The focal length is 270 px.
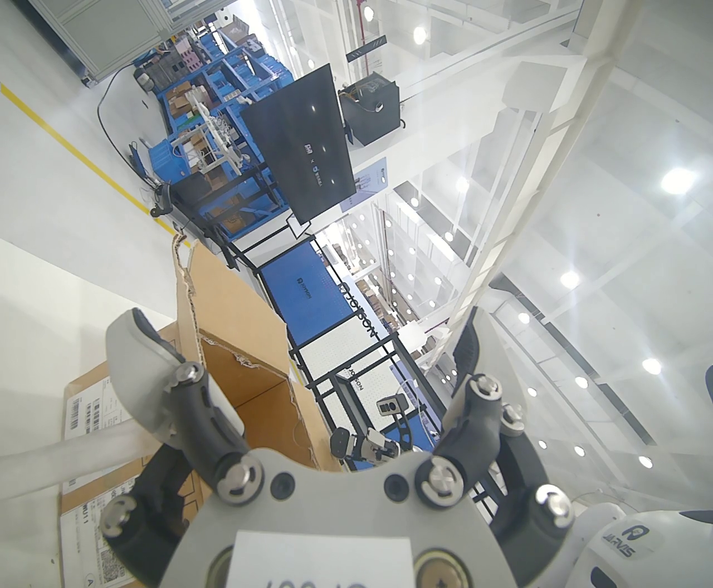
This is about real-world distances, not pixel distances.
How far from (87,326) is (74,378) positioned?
8.2cm

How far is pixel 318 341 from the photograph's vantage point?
3.722m

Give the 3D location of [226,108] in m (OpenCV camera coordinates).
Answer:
(-1.713, -2.870, 3.871)

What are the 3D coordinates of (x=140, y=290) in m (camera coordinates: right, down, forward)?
(-1.144, -0.051, 1.478)

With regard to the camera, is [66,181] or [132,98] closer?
[66,181]

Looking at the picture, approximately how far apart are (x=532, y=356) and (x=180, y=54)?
31.031 ft

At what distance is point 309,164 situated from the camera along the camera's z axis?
2724 mm

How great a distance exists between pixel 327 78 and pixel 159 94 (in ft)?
14.478

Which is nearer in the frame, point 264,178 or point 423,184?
point 264,178

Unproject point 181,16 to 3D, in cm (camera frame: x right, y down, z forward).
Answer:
(-137.5, -243.8, 205.5)

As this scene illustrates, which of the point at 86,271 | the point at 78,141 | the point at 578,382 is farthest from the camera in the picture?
the point at 578,382

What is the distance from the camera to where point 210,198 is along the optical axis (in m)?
2.563

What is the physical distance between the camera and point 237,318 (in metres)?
0.398

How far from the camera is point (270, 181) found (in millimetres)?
2874

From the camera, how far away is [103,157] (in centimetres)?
182.7

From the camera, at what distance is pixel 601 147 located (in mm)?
3295

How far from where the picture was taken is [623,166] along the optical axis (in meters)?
3.169

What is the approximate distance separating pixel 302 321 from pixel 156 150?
2.684 m

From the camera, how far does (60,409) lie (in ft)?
0.901

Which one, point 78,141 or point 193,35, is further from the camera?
point 193,35

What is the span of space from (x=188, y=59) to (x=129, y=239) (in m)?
5.199

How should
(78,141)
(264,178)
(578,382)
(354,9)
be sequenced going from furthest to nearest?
(578,382)
(354,9)
(264,178)
(78,141)

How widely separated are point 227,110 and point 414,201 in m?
4.110
